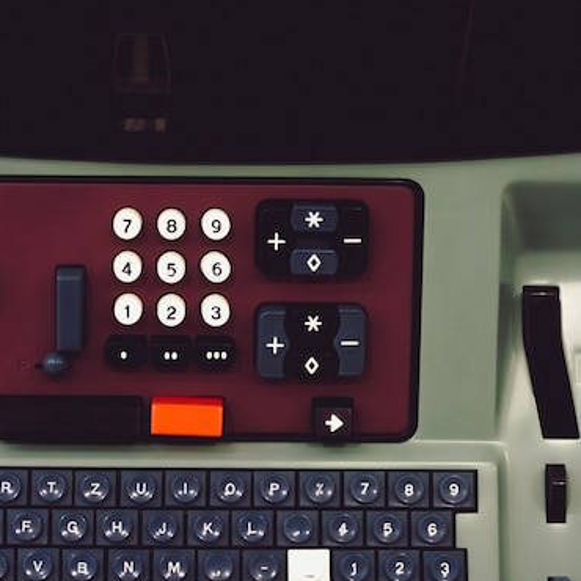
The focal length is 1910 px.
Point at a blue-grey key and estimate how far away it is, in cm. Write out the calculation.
Position in the image: (350, 341)
Endpoints: (350, 376), (352, 306)
Size in pixels = √((352 - 350)² + (376 - 306)²) = 70 px
Actual size ≈ 2.9 cm
Depth = focal length · actual size / size in pixels = 1910 · 2.9 / 70 = 79.1 cm
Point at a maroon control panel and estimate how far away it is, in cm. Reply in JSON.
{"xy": [156, 310], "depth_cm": 80.9}
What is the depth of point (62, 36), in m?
0.781
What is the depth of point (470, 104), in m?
0.799
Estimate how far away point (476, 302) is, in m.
0.814
